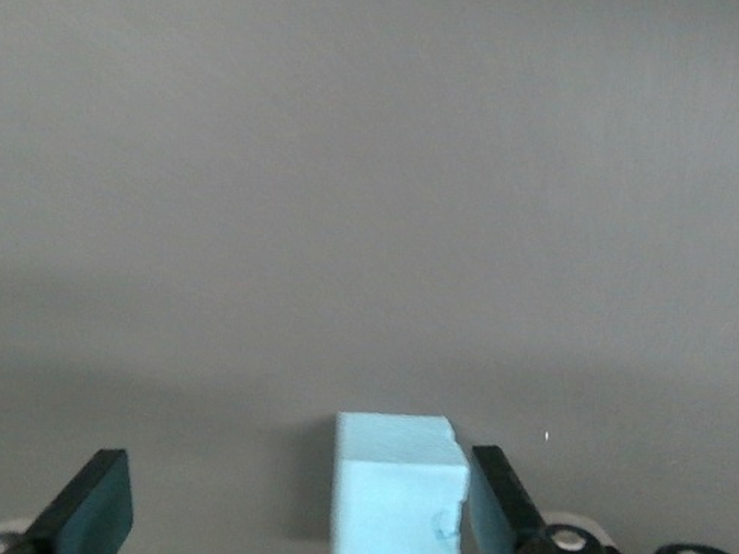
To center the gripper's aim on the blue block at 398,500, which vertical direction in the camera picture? down
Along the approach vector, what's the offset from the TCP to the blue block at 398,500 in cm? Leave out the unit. 9.1
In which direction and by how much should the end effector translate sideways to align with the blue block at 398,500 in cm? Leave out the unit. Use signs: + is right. 3.7
